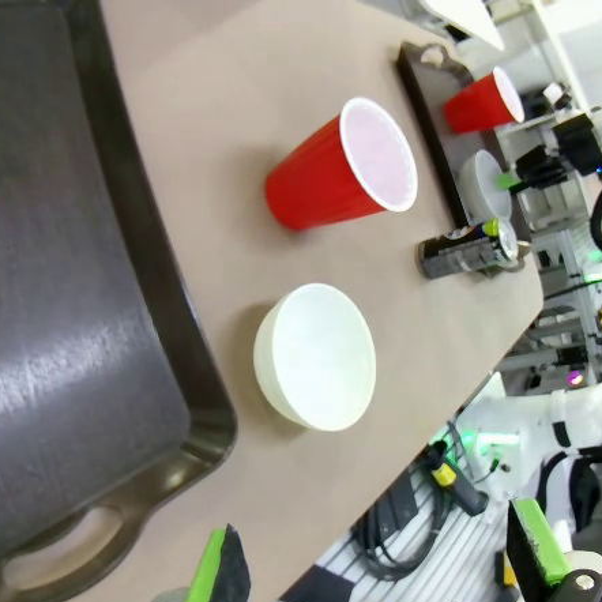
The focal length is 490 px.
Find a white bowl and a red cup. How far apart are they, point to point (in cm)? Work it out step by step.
White bowl: pixel (316, 357), depth ≈ 37.3 cm
Red cup: pixel (334, 169), depth ≈ 35.1 cm
Offset in the image plane ≈ 14.0 cm
Depth offset = 37.3 - 35.1 = 2.2 cm
Total distance = sqrt(offset in the image plane^2 + depth offset^2) = sqrt(14.0^2 + 2.2^2) = 14.2 cm
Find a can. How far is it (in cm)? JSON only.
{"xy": [470, 251], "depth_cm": 54.7}
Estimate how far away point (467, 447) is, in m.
0.905
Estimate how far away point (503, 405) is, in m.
0.929
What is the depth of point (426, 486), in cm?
77.6
